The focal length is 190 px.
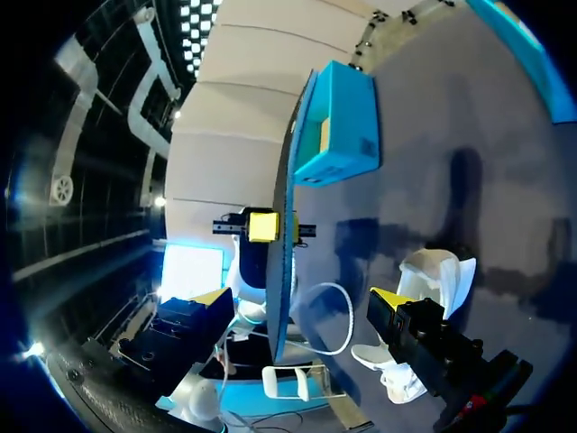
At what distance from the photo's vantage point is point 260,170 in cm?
179.1

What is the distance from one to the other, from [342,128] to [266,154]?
4.959ft

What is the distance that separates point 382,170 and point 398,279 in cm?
24.5

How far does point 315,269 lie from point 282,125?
1.61 m

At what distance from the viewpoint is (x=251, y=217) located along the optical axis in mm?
173

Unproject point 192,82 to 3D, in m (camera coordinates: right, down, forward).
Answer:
(-2.939, -3.758, 3.437)

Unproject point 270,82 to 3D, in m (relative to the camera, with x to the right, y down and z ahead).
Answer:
(-0.359, -1.630, 1.763)

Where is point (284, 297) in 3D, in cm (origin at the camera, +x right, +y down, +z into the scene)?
(-1.1, 4.6, 11.1)

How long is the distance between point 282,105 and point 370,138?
6.069 feet

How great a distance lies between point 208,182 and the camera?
5.553ft

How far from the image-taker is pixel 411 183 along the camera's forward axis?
32.0 centimetres

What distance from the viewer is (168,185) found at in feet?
5.18

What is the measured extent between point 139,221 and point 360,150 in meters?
5.59

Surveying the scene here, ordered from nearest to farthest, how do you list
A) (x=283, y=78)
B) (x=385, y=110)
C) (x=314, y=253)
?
(x=385, y=110)
(x=314, y=253)
(x=283, y=78)

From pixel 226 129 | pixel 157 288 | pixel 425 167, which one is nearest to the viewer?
pixel 425 167

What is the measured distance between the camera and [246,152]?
169.5 cm

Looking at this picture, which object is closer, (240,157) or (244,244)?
(244,244)

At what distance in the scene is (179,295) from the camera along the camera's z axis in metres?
1.49

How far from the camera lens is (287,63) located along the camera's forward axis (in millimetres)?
1645

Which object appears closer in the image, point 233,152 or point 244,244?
point 244,244

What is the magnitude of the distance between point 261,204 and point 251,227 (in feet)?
5.84

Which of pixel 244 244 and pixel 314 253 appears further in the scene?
pixel 314 253

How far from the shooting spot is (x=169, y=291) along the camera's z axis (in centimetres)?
144.6
